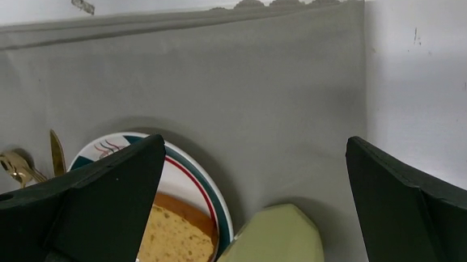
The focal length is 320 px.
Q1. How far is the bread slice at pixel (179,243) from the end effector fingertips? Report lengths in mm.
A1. 209

